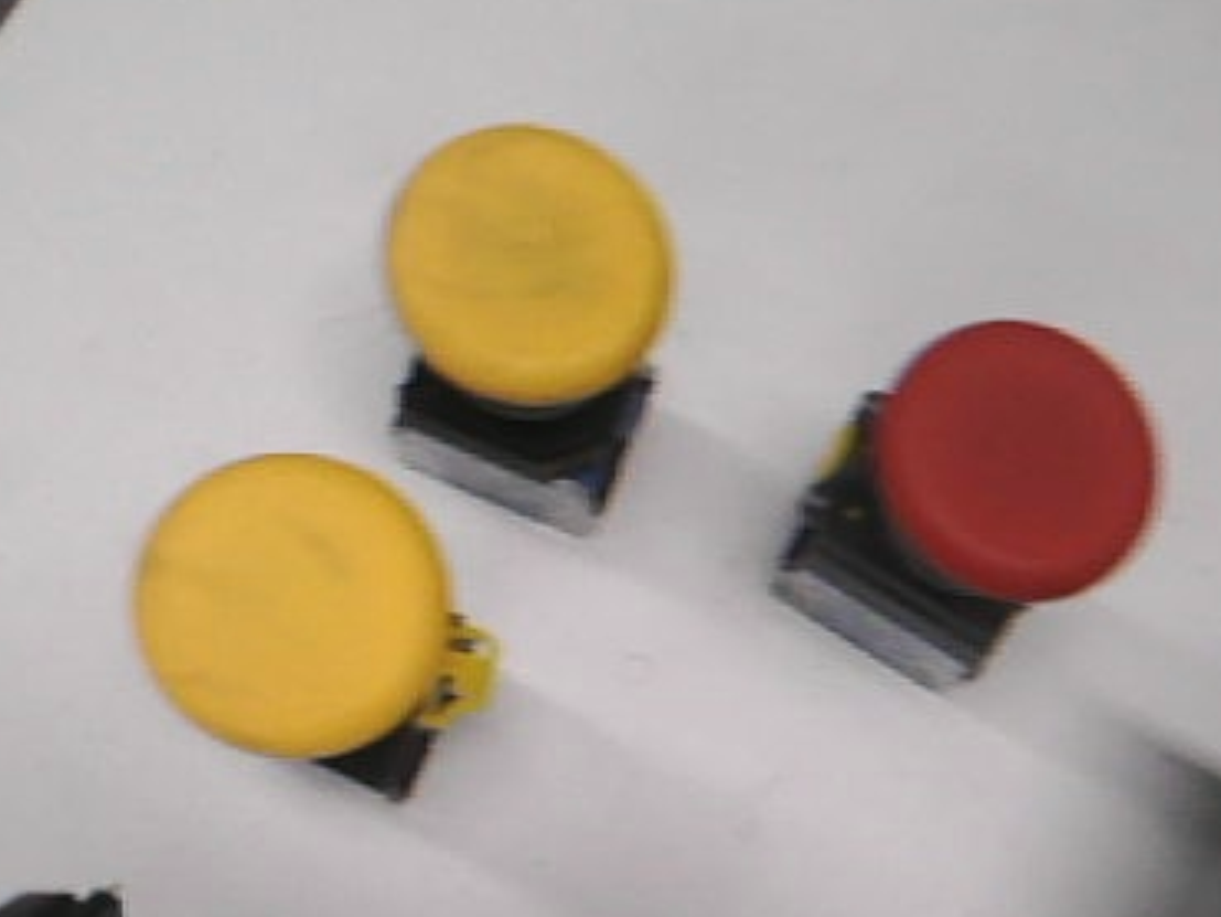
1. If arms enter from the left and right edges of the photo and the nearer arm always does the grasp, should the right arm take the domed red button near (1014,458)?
Yes.
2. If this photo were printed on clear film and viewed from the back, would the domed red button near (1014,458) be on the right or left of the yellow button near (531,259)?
Left.
